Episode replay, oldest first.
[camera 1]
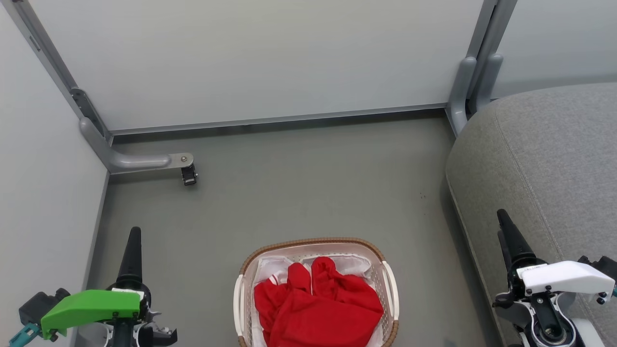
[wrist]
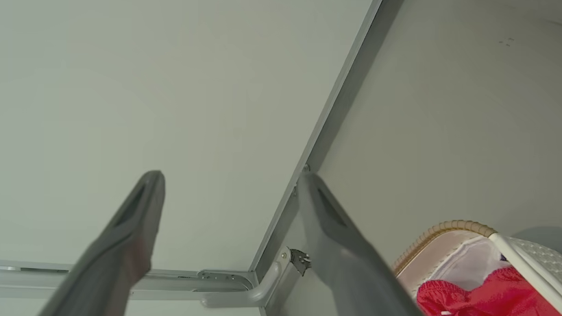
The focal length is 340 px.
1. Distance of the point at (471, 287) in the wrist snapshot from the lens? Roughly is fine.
46 cm
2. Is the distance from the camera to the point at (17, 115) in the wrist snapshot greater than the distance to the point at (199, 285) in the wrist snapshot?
no
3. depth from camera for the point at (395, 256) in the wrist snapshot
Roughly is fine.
66 cm
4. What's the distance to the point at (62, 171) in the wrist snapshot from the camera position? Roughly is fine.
68 cm
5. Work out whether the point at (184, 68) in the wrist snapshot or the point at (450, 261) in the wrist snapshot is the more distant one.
the point at (184, 68) in the wrist snapshot
